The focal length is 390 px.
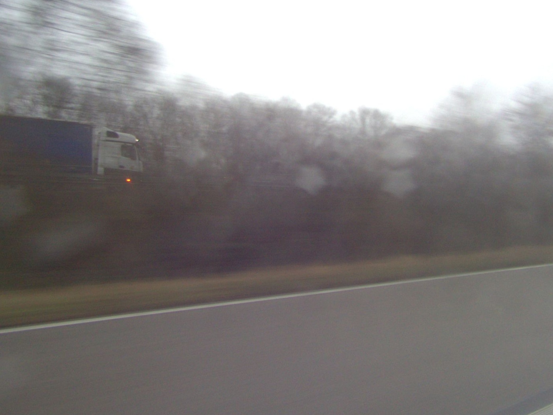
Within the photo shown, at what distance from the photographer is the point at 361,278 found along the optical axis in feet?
24.1

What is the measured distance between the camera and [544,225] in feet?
60.7

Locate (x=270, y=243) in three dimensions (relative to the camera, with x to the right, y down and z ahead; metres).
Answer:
(-0.16, 0.98, 11.10)

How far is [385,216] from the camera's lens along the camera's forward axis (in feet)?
45.4

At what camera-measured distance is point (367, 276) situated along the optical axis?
7496 mm

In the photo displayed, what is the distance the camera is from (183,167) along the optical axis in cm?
1084

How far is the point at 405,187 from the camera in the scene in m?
13.0

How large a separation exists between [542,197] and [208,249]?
655 inches

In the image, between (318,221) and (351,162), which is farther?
(351,162)

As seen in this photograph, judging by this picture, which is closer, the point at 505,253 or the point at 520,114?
the point at 505,253

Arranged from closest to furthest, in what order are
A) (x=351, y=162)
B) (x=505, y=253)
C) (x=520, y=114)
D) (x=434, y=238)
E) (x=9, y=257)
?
1. (x=9, y=257)
2. (x=505, y=253)
3. (x=351, y=162)
4. (x=434, y=238)
5. (x=520, y=114)

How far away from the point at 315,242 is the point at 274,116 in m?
4.11

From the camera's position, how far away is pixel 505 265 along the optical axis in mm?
9292

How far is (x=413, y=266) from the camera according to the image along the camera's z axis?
8.68 metres

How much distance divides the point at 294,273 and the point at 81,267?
17.9 feet

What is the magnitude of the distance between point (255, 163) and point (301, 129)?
9.09 feet

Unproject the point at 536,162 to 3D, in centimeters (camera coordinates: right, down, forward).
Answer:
(1368, -226, 2038)

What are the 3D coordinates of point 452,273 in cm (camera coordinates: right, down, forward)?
(376, 136, 833)

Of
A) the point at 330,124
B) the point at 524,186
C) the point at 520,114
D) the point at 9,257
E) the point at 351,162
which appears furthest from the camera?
the point at 520,114

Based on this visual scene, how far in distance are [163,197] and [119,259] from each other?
1817 millimetres

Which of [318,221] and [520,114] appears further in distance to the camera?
[520,114]

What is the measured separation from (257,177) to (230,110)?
249 cm

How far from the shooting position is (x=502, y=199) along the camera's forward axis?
17543 mm
